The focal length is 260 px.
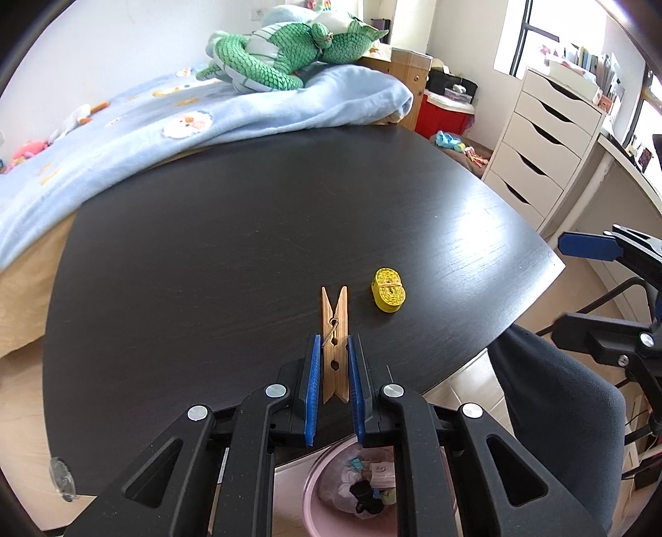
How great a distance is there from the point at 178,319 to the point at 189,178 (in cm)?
20.0

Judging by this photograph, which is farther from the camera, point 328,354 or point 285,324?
point 285,324

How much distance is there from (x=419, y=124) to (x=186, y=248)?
160.7 centimetres

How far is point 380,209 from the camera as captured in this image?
0.244m

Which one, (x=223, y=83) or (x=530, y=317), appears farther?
(x=530, y=317)

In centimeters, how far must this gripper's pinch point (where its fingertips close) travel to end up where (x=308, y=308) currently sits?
4.7

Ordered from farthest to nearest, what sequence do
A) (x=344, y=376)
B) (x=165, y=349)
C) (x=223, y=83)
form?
(x=223, y=83) > (x=165, y=349) > (x=344, y=376)

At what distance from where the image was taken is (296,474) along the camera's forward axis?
386 mm

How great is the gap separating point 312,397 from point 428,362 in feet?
0.338

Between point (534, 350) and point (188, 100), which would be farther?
point (188, 100)

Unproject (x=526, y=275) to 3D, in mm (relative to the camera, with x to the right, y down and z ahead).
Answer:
(203, -5, 212)

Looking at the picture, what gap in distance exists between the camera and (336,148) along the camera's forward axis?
32.4 centimetres

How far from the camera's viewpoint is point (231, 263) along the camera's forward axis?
0.622 feet

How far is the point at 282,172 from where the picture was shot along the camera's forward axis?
0.899 ft

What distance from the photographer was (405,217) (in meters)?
0.241

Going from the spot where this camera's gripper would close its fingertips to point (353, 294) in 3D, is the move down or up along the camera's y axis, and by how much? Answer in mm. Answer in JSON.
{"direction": "up", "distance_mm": 24}

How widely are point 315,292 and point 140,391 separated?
146mm

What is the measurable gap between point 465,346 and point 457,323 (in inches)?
0.77

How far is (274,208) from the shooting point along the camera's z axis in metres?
0.232

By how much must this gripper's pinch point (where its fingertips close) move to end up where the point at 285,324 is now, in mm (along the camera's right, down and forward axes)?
(-31, -6, 33)

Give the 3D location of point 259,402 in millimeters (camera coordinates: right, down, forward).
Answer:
(-24, 39, 72)

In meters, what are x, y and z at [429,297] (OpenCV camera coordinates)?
(0.073, 0.013, 0.186)

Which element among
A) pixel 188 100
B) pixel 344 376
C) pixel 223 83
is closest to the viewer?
pixel 344 376

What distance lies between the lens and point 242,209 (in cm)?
22.9

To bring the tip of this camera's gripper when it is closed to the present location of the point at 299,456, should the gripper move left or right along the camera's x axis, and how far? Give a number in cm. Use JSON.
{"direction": "left", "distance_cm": 1.9}

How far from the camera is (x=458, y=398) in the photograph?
0.495 m

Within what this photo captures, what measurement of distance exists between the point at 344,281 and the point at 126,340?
6.88 inches
